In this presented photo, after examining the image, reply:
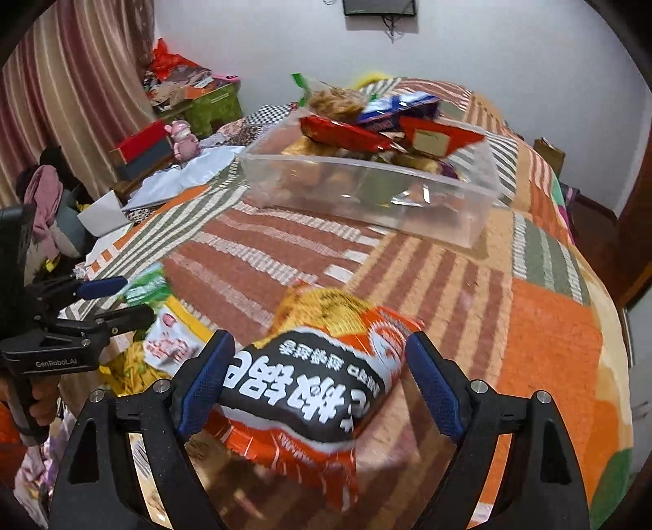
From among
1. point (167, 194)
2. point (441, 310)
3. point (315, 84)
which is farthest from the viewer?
point (167, 194)

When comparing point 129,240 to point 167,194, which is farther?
point 167,194

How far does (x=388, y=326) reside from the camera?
0.377ft

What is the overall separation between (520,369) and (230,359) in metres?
0.171

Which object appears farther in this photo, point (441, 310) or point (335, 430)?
point (441, 310)

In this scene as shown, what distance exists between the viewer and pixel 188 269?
0.224m

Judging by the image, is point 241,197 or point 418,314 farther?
point 241,197

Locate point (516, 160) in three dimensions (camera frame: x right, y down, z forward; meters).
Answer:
(0.345, -0.193, 0.306)

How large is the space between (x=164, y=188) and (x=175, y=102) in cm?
97.5

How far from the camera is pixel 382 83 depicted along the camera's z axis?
0.554m

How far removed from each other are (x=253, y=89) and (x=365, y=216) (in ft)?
5.887

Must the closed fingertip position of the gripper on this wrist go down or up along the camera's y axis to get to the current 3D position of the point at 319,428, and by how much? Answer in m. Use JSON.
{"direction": "down", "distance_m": 0.018}

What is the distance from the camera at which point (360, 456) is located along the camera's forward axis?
3.85 inches

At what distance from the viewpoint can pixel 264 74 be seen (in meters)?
1.317

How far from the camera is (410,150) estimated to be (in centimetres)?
23.1

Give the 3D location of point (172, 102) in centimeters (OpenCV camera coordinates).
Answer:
(-92.9, -106.8, 113.0)

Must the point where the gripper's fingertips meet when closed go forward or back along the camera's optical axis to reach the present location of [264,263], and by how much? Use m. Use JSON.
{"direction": "forward", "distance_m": 0.084}

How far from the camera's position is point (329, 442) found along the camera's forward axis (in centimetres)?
7.5

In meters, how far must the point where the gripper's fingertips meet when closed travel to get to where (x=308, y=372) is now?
0.039

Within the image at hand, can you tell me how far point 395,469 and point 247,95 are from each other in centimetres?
203.7

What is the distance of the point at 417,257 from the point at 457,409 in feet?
0.513

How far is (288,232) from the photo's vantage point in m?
0.243

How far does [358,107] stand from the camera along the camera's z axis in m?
0.244

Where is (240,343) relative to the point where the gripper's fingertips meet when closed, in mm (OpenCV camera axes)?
(-53, 12, 26)

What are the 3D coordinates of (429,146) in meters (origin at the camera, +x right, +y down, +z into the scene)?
(0.112, -0.125, 0.216)

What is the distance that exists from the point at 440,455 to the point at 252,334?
136 mm

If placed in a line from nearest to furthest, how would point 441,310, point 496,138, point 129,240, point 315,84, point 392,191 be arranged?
point 441,310
point 392,191
point 315,84
point 129,240
point 496,138
